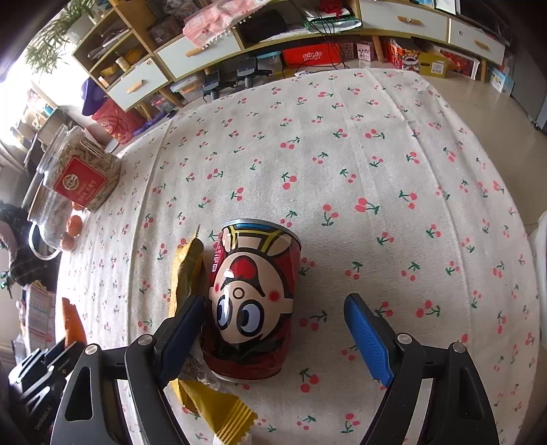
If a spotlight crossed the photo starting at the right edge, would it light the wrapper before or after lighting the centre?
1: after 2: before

1

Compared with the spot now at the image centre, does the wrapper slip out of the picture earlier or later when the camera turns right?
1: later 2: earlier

2

